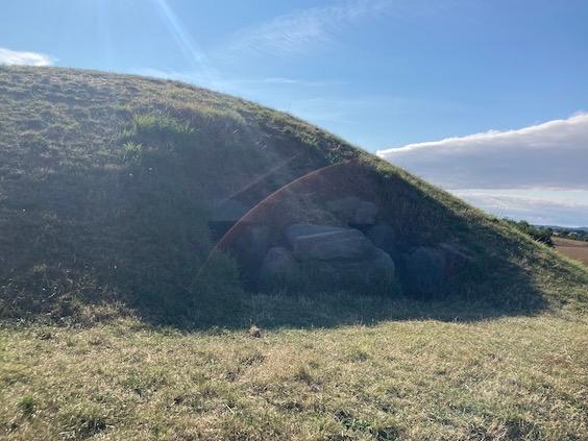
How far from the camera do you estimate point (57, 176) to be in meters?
10.2

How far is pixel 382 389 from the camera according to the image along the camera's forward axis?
200 inches

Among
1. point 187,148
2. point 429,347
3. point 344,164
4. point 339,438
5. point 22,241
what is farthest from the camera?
point 344,164

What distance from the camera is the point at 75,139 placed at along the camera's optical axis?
38.8 ft

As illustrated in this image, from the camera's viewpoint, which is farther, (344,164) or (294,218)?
(344,164)

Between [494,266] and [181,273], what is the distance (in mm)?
7607

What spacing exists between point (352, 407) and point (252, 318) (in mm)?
3818

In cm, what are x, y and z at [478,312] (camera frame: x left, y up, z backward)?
(-358, -178, -1036)

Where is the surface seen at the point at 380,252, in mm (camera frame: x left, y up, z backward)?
(-1903, -715, -11754)

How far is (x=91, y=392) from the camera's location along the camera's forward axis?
451cm

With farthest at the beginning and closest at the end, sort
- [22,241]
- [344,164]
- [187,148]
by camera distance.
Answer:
[344,164], [187,148], [22,241]

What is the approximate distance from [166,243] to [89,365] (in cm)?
450

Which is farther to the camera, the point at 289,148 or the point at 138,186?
the point at 289,148

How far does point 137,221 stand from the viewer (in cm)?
976

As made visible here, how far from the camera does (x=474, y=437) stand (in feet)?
14.5

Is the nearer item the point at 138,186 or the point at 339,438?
the point at 339,438

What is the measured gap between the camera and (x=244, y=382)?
5112 mm

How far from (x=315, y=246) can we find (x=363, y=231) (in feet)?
7.97

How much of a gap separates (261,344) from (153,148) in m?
6.82

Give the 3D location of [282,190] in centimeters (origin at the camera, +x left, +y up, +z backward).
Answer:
(30, 75, -1305)

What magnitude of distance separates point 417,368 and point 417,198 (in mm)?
9286

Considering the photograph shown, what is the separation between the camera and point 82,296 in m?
7.51

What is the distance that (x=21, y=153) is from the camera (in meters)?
10.7
